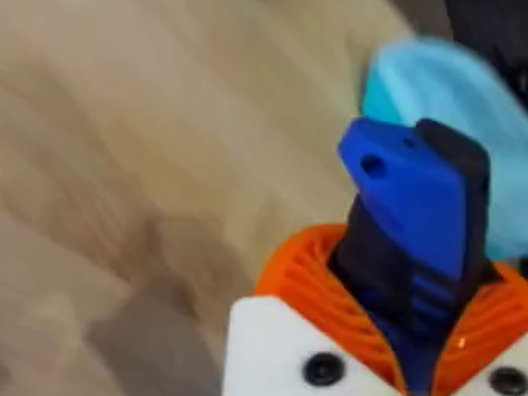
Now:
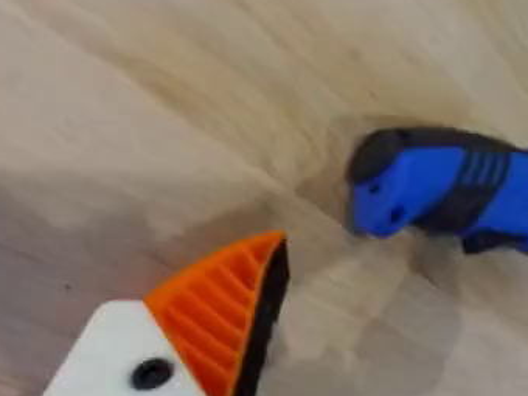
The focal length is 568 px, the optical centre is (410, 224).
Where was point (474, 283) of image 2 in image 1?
hidden
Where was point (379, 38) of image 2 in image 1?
[150, 114]
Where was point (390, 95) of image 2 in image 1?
[162, 163]
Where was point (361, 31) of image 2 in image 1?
[131, 108]
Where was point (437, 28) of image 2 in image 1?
[211, 108]
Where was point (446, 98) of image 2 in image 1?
[223, 167]
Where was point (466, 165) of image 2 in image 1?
moved
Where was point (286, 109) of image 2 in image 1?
[48, 172]
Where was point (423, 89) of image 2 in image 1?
[197, 159]
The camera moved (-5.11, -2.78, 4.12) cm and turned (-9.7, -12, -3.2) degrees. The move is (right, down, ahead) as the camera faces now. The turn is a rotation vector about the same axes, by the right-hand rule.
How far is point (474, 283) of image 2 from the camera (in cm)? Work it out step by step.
Same point in image 1: hidden, so can't triangulate
Estimated depth ≈ 28.9 cm
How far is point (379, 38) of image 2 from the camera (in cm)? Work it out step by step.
Same point in image 1: (150, 114)
Lens distortion: small
Without the rotation = (150, 114) rotated by (9.7, 12, 3.2) degrees = (283, 10)
Parallax in x = 283 - 379 = -96 px
Pixels from centre = 283 - 410 = -127 px
Depth = (focal length × move right - pixels from centre × move ahead) / parallax = (568 × (-5.11) - (-127) × 4.12) / (-96) = (-2902.48 - (-523.24)) / (-96) = -2379.24 / (-96) = 24.8 cm
